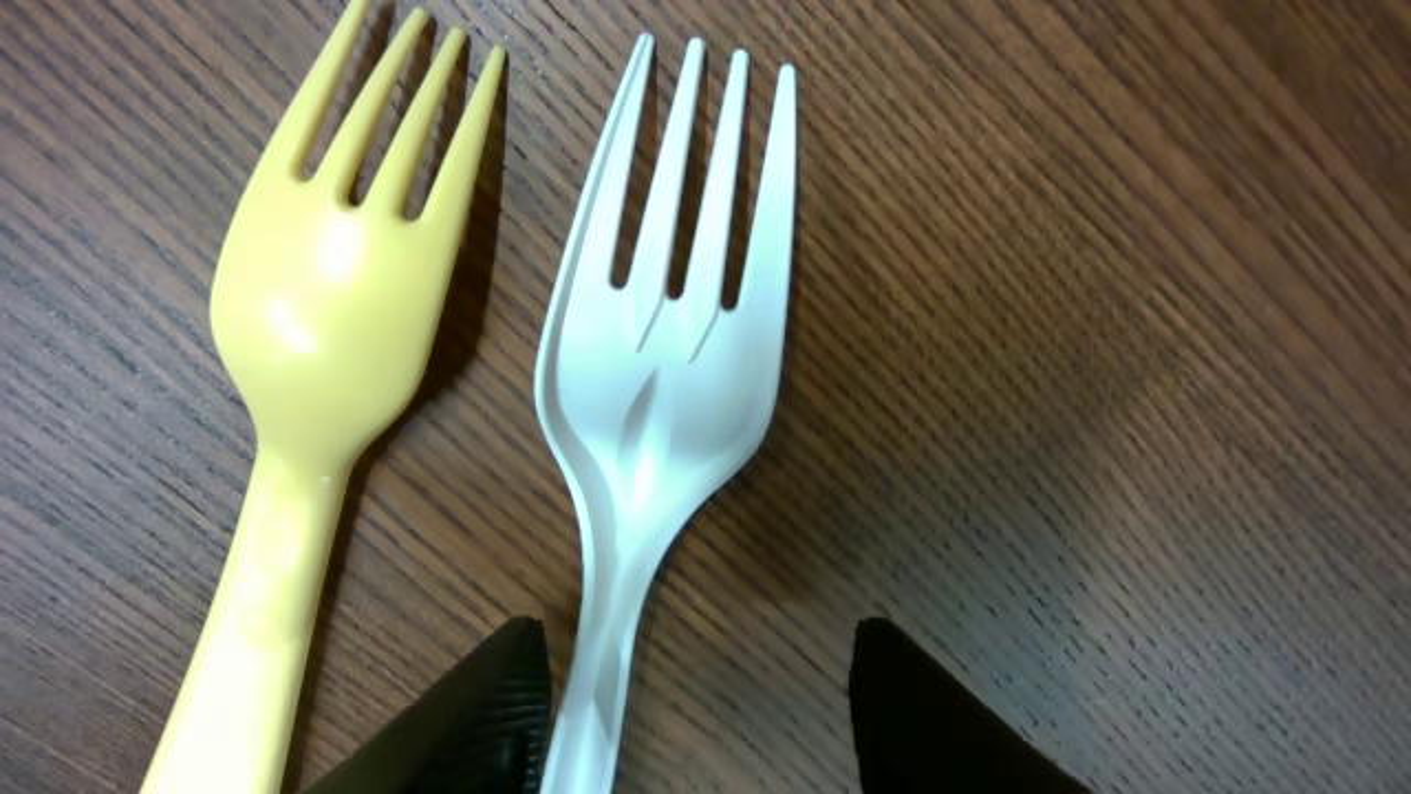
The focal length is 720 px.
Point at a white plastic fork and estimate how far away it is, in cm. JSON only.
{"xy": [658, 365], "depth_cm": 9.3}
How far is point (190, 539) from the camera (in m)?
0.103
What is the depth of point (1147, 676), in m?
0.116
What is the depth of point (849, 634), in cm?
11.1
